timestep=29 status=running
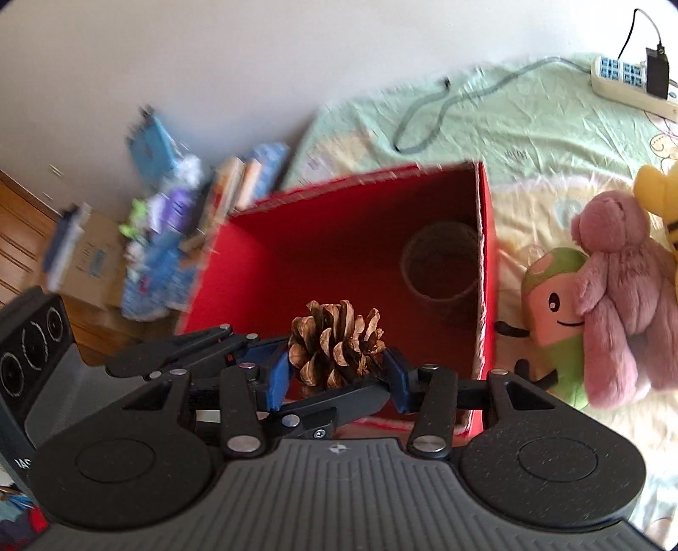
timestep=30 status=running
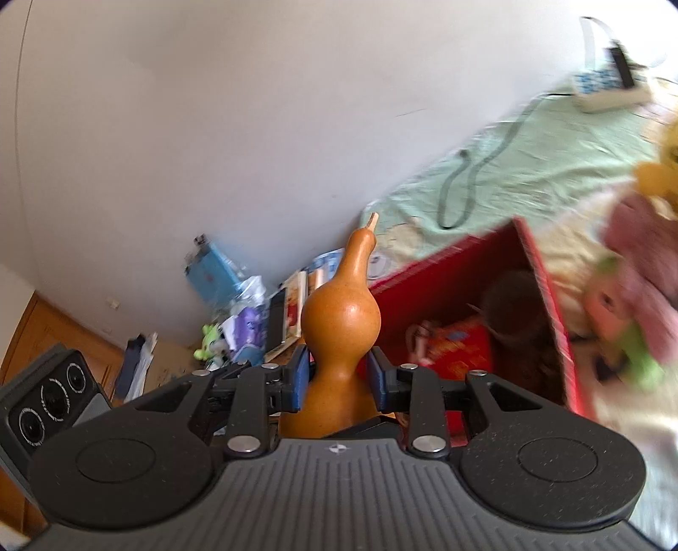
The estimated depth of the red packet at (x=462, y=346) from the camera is thirty-three centimetres.
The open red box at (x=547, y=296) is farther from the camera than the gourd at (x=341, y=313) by eight centimetres.
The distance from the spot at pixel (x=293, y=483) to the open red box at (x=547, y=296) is twenty-two centimetres.
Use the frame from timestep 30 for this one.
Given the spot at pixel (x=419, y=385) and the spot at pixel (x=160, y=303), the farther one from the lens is the spot at pixel (x=160, y=303).
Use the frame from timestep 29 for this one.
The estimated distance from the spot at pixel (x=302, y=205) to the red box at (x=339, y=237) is six centimetres.
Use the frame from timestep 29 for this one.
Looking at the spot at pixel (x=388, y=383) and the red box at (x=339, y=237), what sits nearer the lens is the spot at pixel (x=388, y=383).
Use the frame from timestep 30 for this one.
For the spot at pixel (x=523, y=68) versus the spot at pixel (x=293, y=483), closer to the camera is the spot at pixel (x=293, y=483).
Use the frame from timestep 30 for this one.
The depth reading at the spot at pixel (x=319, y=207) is eighty-one centimetres.
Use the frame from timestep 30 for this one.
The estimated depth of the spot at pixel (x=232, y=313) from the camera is ninety-eight centimetres.
